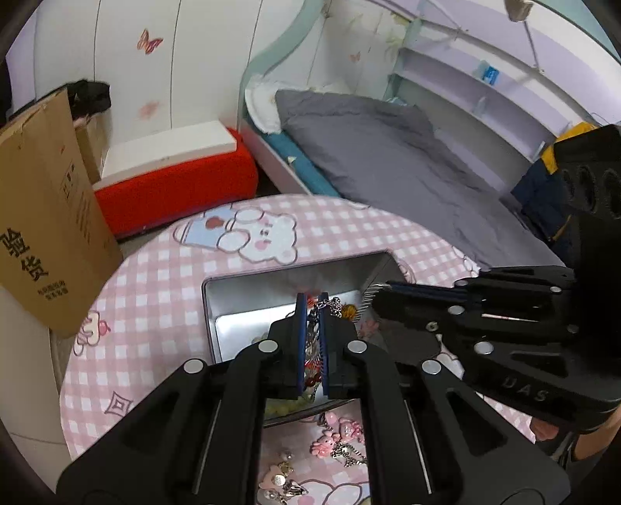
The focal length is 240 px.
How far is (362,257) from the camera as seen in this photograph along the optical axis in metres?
0.178

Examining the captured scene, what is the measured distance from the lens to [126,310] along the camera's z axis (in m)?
0.158

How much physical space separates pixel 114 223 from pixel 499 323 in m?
1.146

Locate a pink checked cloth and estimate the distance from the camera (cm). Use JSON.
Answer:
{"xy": [155, 272], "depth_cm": 19.1}

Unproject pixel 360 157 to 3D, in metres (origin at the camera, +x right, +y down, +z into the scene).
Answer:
(0.181, -0.310, 0.852)

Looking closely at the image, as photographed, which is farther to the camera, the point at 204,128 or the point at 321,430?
the point at 204,128

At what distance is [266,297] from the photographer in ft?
0.582

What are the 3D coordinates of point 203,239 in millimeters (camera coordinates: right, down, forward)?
(-111, -1, 228)

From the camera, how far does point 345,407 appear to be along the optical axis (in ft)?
0.509

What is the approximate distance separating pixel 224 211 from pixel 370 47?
1.601 metres

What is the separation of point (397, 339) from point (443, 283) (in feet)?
0.433

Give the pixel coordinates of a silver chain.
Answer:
(332, 305)

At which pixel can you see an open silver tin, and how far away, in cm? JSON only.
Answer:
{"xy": [248, 307], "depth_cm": 18.2}

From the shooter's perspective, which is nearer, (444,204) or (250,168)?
(444,204)

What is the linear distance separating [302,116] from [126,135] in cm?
87.6

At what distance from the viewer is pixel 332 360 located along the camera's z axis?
2.93 inches

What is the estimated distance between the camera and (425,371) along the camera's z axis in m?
0.062

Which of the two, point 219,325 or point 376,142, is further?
point 376,142

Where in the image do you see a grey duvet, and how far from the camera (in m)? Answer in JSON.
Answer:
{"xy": [388, 155], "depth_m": 0.908}

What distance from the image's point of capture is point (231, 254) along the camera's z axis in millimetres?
224

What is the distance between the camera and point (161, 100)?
2.733ft
